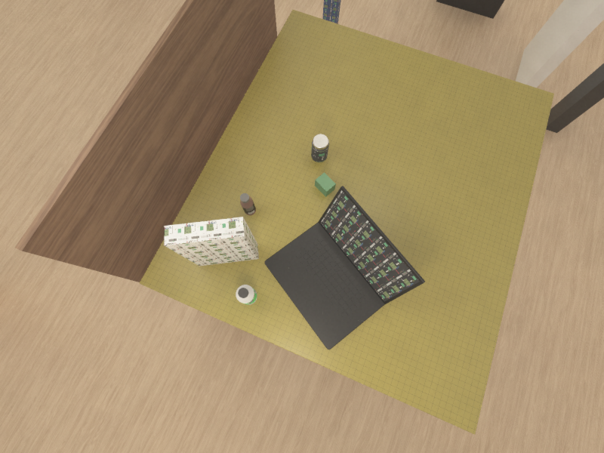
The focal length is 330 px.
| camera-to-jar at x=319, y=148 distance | 44.8 inches |
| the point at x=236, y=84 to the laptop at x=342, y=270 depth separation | 12.8 inches |
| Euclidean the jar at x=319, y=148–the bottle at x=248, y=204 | 12.4 inches |
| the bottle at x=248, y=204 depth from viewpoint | 42.7 inches |
